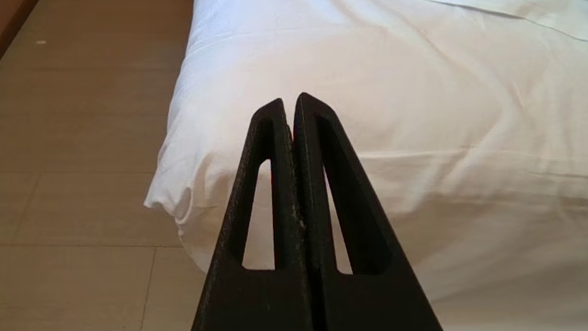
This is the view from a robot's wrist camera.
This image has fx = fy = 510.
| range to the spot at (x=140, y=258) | 992 millimeters |
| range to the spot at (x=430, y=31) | 514 millimeters |
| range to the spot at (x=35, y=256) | 981 millimeters |
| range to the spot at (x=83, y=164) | 1156 millimeters |
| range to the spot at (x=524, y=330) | 553 millimeters |
